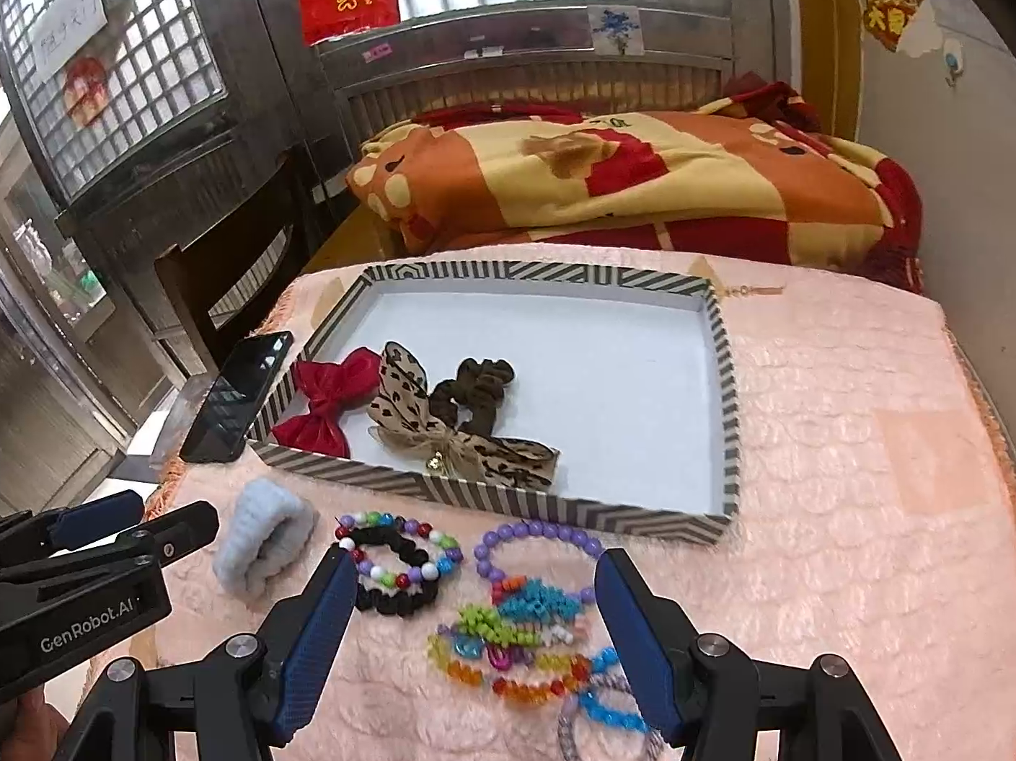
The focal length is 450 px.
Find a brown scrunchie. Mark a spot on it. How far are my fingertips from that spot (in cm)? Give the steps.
Where the fingertips would meet: at (473, 564), depth ≈ 12.9 cm
Brown scrunchie: at (479, 388), depth ≈ 29.3 cm
Forward = object depth - fingertip depth = 29.3 - 12.9 = 16.4 cm
Right of the fingertips ≈ 0.5 cm
Down from the fingertips ≈ -7.2 cm
Total distance = √(forward² + right² + down²) = √(16.4² + 0.5² + (-7.2)²) = 17.9 cm
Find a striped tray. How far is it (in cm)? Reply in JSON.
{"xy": [499, 277], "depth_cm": 38.4}
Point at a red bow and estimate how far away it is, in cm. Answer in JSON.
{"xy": [334, 388], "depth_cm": 33.0}
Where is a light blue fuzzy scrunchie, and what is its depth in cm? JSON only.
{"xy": [270, 524], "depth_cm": 24.9}
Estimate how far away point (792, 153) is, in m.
0.300
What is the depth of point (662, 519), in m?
0.215
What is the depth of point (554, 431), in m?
0.294
